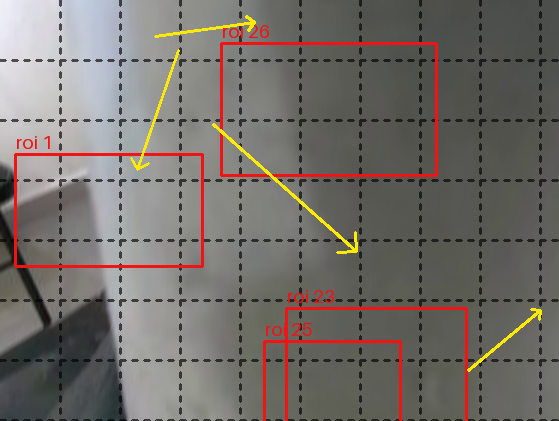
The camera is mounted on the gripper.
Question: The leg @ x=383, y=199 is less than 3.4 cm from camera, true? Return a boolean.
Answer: False

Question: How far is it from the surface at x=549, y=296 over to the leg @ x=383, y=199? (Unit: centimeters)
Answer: 1.6 cm.

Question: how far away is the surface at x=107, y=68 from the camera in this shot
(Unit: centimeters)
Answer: 5.0 cm.

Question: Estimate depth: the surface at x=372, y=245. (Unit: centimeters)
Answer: 4.9 cm.

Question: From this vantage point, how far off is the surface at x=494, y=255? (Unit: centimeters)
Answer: 4.9 cm.

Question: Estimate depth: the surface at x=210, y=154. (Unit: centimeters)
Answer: 4.8 cm.

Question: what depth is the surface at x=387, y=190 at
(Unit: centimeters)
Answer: 4.7 cm.

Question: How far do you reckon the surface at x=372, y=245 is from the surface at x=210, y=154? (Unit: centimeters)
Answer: 1.5 cm.

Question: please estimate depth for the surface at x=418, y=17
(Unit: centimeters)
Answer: 4.3 cm.

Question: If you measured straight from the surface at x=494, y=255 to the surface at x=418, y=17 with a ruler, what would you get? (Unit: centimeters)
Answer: 2.0 cm.

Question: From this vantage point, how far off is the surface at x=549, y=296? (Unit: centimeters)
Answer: 5.1 cm.

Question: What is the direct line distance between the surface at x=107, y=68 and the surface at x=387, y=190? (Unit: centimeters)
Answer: 2.5 cm.

